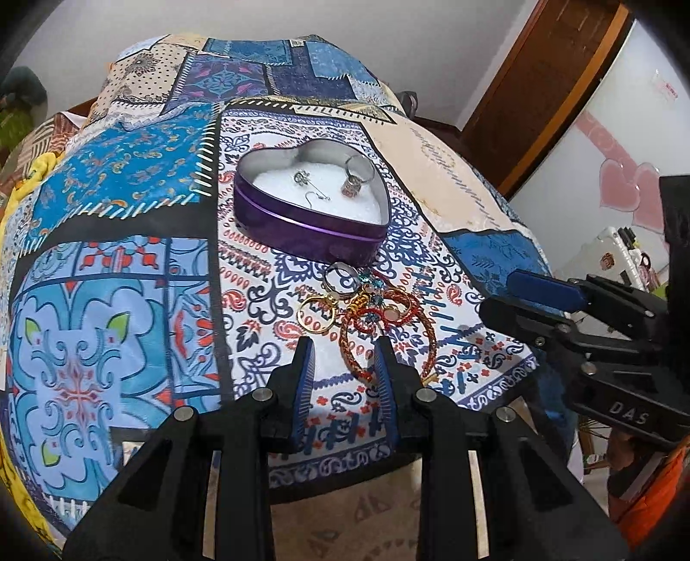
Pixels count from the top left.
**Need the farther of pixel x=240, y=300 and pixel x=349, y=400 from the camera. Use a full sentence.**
Checking pixel x=240, y=300 against pixel x=349, y=400, the farther from the camera turns out to be pixel x=240, y=300.

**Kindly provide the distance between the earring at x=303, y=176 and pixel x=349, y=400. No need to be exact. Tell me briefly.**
distance from the earring at x=303, y=176 to pixel x=349, y=400 is roughly 137mm

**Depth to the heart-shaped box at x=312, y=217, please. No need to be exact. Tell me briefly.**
The heart-shaped box at x=312, y=217 is at a depth of 133mm.

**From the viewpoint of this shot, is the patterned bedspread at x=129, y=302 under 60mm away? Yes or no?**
no

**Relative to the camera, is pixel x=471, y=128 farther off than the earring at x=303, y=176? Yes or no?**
yes

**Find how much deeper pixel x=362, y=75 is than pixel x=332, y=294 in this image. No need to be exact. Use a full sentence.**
The depth of pixel x=362, y=75 minus the depth of pixel x=332, y=294 comes out to 433mm.

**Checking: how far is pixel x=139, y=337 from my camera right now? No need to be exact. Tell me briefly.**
The camera depth at pixel x=139, y=337 is 106mm.

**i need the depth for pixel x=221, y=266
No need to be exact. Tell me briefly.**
The camera depth at pixel x=221, y=266 is 149mm.

